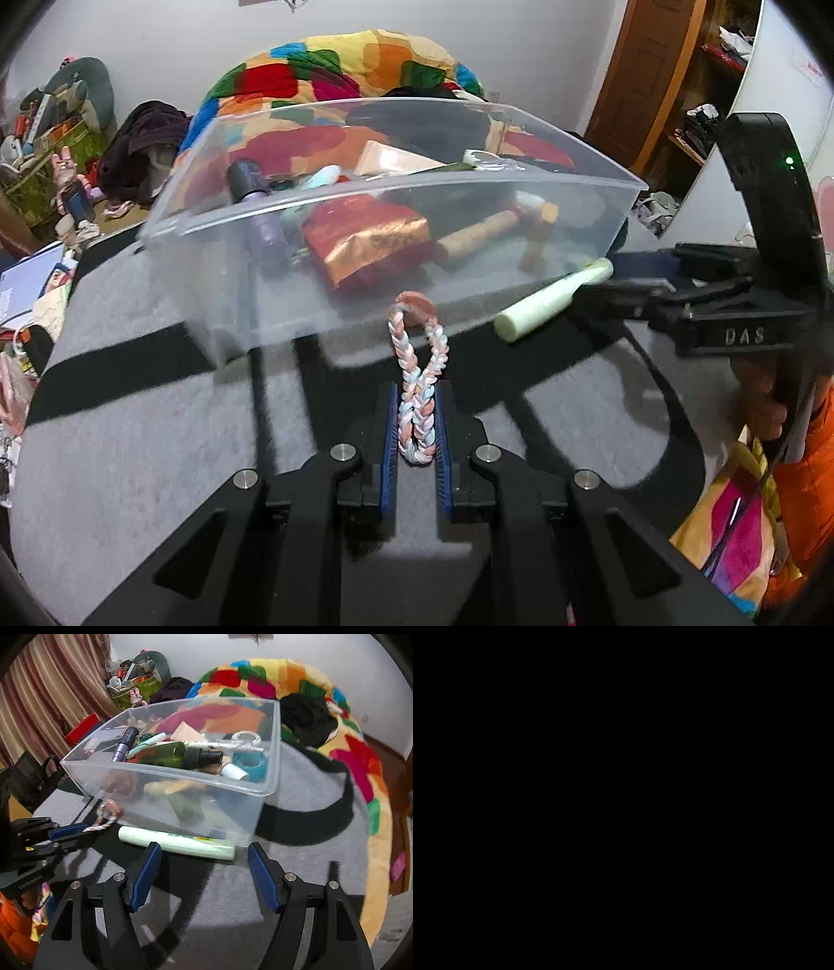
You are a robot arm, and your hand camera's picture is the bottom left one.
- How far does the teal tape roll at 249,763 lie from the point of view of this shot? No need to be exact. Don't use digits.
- seventeen centimetres
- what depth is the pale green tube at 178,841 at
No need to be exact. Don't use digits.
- twelve centimetres
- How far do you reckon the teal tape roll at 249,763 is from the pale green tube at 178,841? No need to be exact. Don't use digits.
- eleven centimetres
